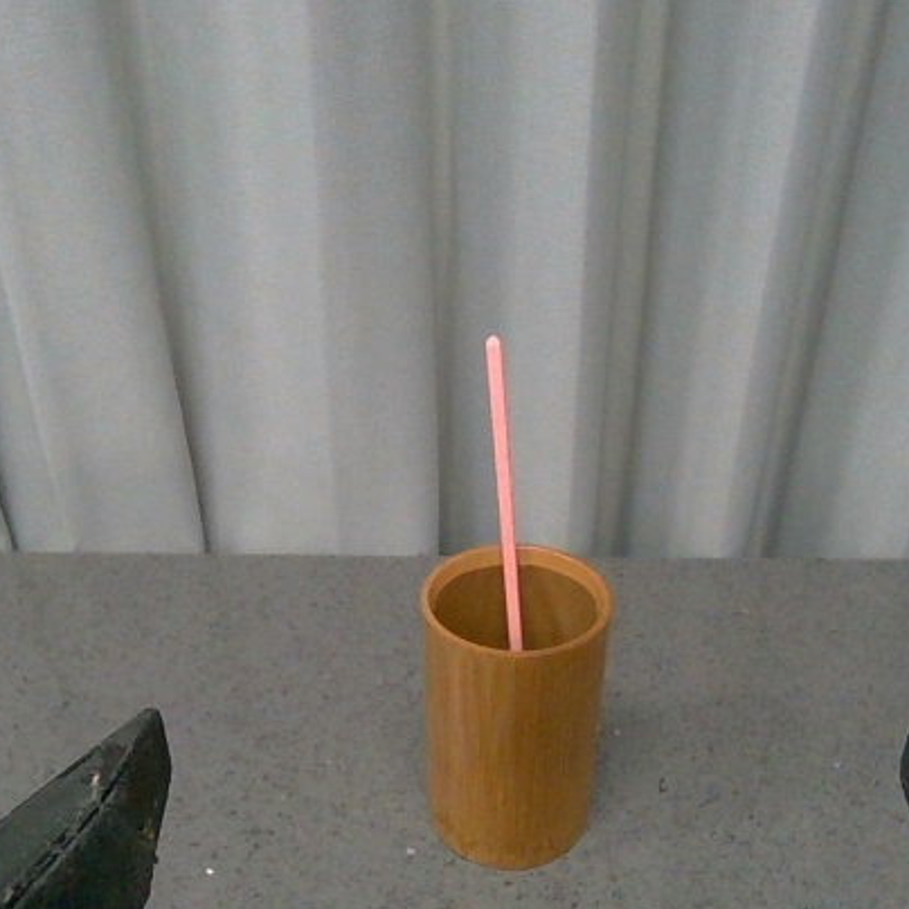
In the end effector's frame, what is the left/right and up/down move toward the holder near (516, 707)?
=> You'd move 20 millimeters right and 173 millimeters down.
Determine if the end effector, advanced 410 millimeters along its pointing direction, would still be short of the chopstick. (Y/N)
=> N
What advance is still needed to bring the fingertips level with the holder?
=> 204 millimeters ahead.
